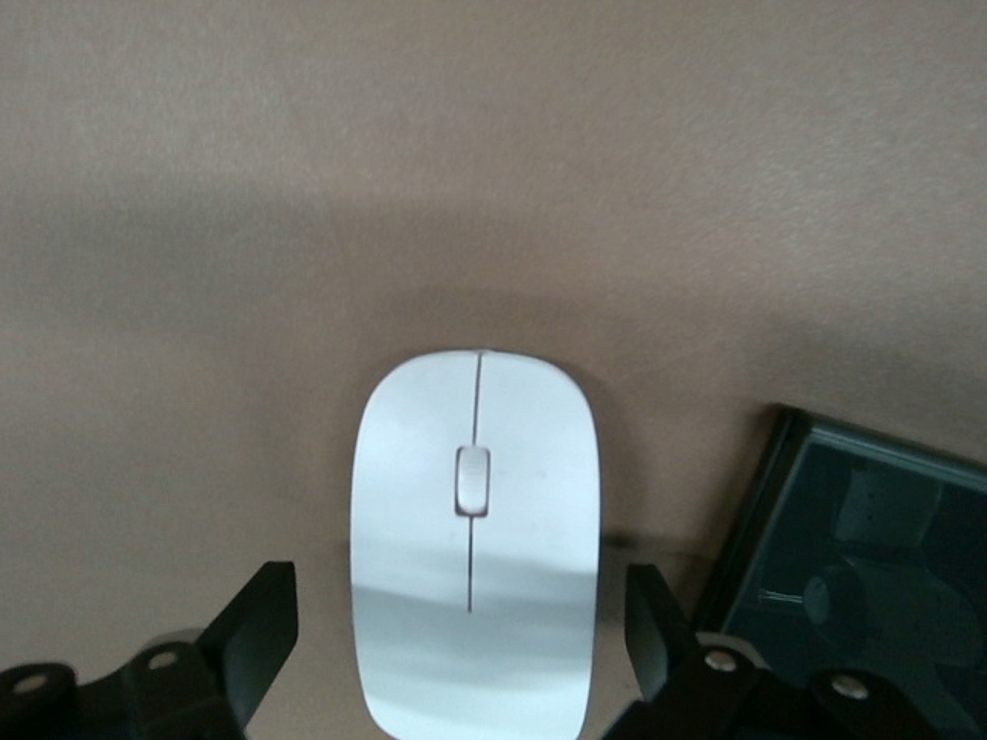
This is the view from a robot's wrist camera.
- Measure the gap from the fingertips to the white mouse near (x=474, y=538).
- 4.7 cm.
